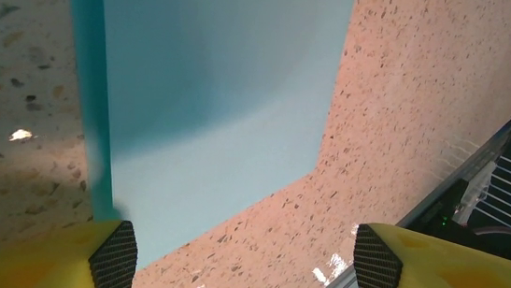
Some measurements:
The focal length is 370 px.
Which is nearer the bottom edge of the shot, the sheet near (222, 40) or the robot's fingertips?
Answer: the robot's fingertips
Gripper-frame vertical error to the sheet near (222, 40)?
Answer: up by 44 mm
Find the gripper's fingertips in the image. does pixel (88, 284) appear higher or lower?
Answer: lower
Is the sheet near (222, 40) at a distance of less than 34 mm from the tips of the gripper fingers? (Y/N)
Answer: N
